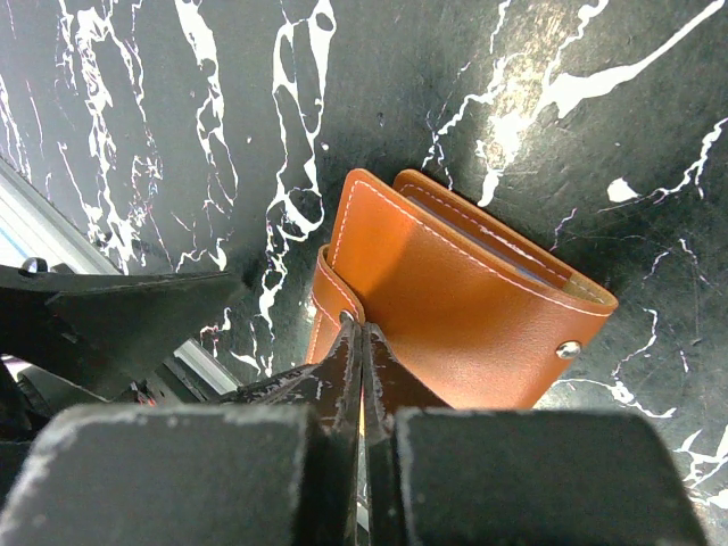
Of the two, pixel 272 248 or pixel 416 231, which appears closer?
pixel 416 231

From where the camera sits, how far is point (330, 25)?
0.133 meters

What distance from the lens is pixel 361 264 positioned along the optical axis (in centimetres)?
14.3

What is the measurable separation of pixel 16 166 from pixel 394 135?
0.351 metres

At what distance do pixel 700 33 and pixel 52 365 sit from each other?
21.8cm

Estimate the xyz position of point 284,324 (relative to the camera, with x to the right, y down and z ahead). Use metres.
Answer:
(-0.039, 0.022, 0.210)

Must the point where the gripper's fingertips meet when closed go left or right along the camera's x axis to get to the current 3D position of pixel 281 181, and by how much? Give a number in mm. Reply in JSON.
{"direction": "left", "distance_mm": 32}

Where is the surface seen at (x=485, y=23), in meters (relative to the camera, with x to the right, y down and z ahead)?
(0.029, -0.062, 0.108)

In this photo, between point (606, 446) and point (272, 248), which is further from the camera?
point (272, 248)

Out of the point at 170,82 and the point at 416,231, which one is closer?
the point at 416,231

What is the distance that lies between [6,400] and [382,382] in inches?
4.87

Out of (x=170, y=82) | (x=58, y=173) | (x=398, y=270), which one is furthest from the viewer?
(x=58, y=173)

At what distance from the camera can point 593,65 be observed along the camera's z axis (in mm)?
99

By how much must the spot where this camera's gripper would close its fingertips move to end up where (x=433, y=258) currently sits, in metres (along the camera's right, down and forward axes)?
(0.020, -0.025, -0.026)

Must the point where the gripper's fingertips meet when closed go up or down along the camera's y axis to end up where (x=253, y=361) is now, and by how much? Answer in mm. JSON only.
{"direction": "down", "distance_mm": 26}

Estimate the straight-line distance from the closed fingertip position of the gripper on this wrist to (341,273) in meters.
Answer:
0.022

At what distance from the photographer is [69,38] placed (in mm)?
223

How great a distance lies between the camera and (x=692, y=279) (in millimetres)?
103

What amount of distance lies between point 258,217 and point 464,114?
10.2 centimetres

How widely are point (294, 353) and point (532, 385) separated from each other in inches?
4.77

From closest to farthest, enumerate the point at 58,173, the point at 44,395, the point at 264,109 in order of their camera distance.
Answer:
1. the point at 264,109
2. the point at 44,395
3. the point at 58,173

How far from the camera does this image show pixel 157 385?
305 mm

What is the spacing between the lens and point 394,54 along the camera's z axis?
0.125m

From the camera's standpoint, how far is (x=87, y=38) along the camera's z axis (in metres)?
0.214

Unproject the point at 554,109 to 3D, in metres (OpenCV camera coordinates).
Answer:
(0.045, -0.041, 0.107)

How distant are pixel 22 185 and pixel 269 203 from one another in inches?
11.58

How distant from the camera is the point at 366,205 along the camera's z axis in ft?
0.436
